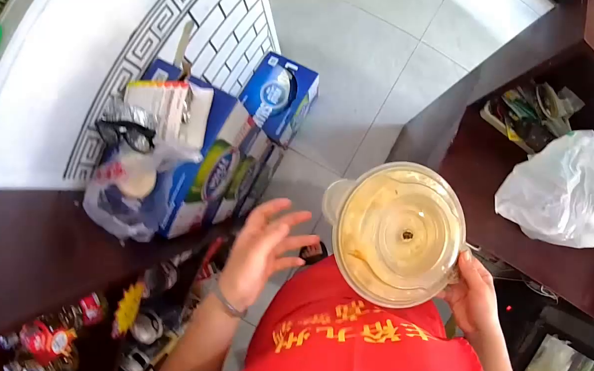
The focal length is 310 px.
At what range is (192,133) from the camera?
513 mm

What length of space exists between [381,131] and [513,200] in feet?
3.049

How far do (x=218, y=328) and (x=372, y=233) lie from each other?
0.711 feet

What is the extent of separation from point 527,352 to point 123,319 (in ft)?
4.570

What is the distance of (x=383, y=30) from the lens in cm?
131.7

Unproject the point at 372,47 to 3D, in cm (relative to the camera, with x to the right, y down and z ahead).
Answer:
(34.2, -67.7, 134.0)

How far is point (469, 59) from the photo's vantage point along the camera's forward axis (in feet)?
4.204

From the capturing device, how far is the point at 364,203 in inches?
13.01

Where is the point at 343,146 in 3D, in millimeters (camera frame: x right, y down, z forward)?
(200, -169, 1308)

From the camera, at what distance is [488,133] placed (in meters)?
0.553

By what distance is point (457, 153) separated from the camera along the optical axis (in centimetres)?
56.5

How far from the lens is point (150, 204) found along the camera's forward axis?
0.518 meters

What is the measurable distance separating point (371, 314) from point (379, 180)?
0.559ft

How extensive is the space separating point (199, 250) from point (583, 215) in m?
0.845

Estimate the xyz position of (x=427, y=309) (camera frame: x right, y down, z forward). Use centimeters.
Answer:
(23.2, 22.5, 47.9)

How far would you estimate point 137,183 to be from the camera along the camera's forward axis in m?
0.464

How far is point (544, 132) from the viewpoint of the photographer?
45.1 centimetres
